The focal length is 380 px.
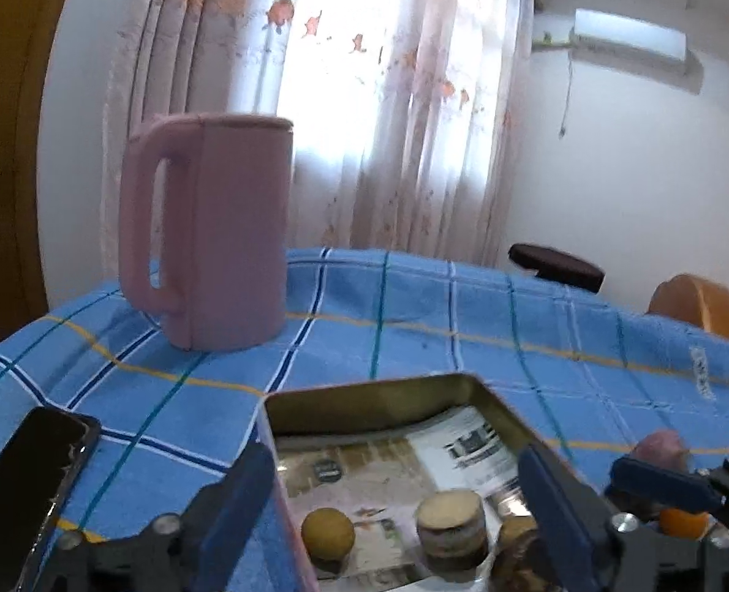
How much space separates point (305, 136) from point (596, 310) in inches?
40.11

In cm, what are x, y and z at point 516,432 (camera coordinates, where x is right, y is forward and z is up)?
(9.6, 21.3, -8.5)

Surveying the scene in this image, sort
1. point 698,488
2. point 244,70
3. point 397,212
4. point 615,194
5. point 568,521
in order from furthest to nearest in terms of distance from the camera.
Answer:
point 615,194 → point 397,212 → point 244,70 → point 698,488 → point 568,521

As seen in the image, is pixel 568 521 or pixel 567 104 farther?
pixel 567 104

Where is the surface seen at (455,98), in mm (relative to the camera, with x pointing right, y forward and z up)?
(422, 1636, 993)

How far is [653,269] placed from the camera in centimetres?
194.8

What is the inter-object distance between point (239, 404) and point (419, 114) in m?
1.497

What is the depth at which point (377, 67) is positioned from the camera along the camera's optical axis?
122.1 centimetres

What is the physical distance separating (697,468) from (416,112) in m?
1.523

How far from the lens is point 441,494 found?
166 mm

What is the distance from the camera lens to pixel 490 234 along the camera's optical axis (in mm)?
2365

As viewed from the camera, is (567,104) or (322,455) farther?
(567,104)

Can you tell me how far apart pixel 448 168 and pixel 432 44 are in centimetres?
66.7

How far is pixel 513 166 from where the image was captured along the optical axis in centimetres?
225.2

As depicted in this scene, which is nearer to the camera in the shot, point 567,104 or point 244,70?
point 244,70

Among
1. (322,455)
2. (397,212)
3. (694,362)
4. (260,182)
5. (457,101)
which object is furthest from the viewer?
(457,101)

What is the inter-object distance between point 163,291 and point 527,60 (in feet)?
8.778

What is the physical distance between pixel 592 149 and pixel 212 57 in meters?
2.350

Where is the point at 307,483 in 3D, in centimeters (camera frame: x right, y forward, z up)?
(-3.5, 19.6, -10.7)

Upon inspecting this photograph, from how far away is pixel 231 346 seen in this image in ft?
1.093

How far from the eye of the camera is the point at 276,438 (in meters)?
0.220

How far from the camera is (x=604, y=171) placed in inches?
80.83

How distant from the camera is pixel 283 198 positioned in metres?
0.338
